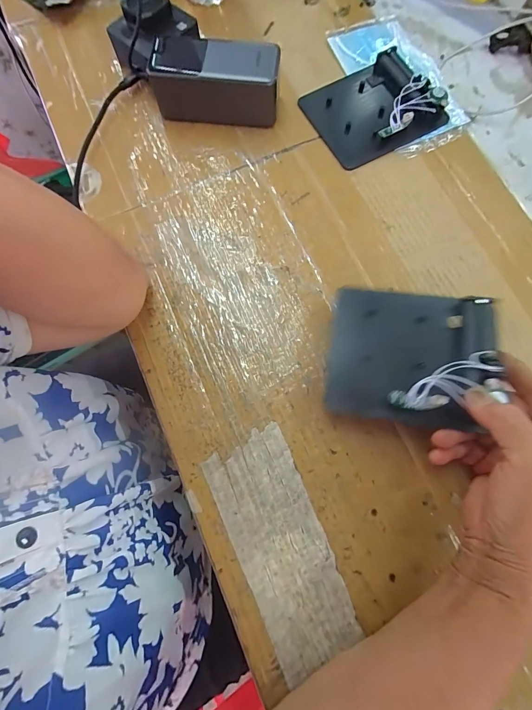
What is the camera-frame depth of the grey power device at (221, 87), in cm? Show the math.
Opposite edges: (148, 76), (277, 86)
Real size across the line of sight ≈ 13.6 cm
Size in the image = sqrt((277 - 148)^2 + (86 - 76)^2) = 129 px
Focal length ≈ 320 px
Distance = focal length * real size / size in the image = 320 * 13.6 / 129 = 33.7 cm
